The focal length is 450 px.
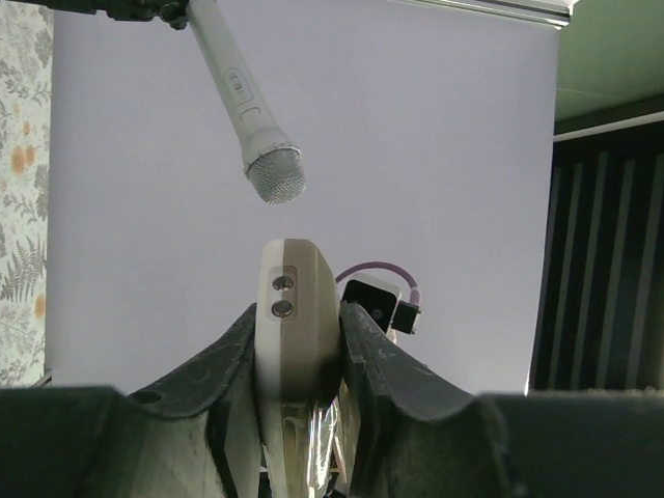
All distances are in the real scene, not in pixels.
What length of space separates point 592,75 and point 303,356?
6.552 feet

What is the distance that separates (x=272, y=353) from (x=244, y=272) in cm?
73.5

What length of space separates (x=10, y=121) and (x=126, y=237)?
0.26m

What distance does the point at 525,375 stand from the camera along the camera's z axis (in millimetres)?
952

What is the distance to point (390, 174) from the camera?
859 mm

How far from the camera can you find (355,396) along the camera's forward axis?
0.09m

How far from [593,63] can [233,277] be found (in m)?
1.56

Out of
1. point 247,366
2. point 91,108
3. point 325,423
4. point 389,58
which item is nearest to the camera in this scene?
point 247,366

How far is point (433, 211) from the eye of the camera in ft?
2.89

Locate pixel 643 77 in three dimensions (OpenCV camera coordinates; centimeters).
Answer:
(113.8, -62.7, 166.6)

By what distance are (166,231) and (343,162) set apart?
1.141 ft

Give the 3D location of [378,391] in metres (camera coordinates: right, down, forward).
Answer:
(0.008, 0.024, 0.075)

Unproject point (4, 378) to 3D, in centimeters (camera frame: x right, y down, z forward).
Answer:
(-44.8, 17.7, 58.5)

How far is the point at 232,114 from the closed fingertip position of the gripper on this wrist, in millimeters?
275

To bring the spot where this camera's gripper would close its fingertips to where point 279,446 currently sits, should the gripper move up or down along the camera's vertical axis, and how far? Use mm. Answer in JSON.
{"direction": "down", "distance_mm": 29}

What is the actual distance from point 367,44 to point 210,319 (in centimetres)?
58.6

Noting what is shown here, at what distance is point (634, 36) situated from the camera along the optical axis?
1.44 meters

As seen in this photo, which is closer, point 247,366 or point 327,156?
point 247,366

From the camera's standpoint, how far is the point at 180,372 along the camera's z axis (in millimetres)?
85

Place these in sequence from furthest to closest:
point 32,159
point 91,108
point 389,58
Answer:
point 389,58 → point 91,108 → point 32,159

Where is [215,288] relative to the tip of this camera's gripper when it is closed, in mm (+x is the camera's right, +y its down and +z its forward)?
(-206, 53, 661)

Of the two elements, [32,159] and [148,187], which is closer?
[32,159]

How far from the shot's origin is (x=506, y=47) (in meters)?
0.88

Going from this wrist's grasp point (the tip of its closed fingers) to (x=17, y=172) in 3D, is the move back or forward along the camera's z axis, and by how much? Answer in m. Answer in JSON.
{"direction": "forward", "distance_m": 0.445}

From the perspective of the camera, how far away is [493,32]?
876 mm

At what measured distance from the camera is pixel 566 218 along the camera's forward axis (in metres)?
2.46

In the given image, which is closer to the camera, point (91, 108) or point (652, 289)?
point (91, 108)
